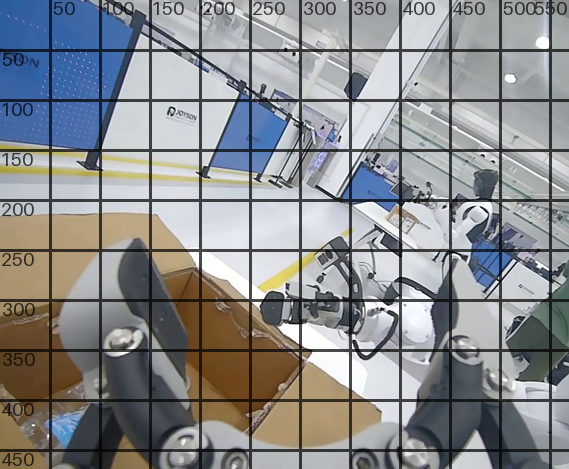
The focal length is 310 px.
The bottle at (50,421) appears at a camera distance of 0.33 m.
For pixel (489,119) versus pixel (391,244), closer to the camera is pixel (391,244).
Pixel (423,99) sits 8.02 m from the camera.
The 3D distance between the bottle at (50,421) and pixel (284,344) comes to 0.29 m.
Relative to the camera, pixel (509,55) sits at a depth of 6.96 m.
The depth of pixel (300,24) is 7.61 m.
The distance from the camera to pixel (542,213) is 7.72 m.
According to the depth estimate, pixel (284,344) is 0.46 m from the camera.
